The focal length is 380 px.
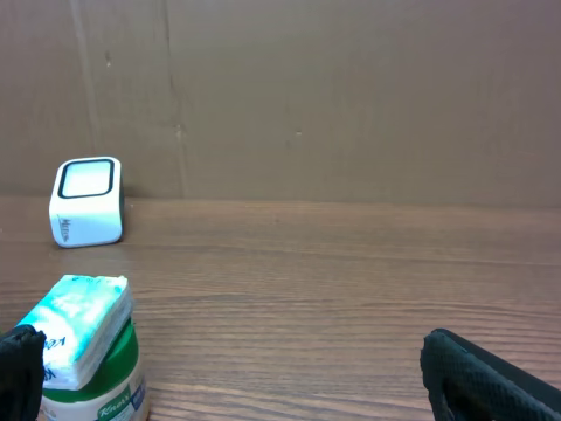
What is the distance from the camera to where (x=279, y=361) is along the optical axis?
328 millimetres

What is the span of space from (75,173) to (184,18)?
0.884ft

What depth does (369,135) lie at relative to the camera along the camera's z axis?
589mm

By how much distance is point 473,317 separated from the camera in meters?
0.391

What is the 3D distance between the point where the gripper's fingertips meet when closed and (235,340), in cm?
26.9

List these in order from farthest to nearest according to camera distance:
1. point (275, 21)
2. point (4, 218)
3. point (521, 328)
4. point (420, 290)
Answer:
point (4, 218), point (275, 21), point (420, 290), point (521, 328)

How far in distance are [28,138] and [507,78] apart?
0.749 m

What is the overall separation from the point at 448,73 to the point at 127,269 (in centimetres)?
50.2

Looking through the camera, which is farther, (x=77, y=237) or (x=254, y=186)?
(x=254, y=186)

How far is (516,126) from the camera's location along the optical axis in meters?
0.576

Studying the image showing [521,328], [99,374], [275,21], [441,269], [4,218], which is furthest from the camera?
[4,218]

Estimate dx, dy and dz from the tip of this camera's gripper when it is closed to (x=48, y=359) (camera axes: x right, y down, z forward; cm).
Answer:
(-11.0, 4.3, 8.9)

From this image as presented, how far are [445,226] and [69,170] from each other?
1.786 ft

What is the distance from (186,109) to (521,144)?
50.1cm

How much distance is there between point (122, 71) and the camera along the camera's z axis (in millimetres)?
557

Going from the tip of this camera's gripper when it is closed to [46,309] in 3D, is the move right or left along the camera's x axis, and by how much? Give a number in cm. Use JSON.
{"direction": "left", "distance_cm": 13.1}

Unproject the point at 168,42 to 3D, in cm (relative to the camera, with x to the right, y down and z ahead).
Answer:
(-16.4, -24.5, 53.8)

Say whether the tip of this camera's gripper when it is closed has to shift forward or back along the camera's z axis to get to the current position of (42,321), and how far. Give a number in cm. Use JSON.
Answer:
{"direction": "forward", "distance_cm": 11.0}

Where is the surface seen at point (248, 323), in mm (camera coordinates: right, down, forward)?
(-32, 110, 369)

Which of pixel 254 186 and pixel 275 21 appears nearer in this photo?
pixel 275 21

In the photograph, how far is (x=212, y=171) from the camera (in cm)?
62.4

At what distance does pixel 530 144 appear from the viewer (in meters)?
0.587

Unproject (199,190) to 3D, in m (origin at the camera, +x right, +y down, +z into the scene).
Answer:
(-0.140, -0.035, 0.640)

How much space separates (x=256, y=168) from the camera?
24.38 inches

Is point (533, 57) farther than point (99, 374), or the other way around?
point (533, 57)

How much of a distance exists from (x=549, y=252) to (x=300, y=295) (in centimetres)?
33.1

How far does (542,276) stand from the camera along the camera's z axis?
459 mm
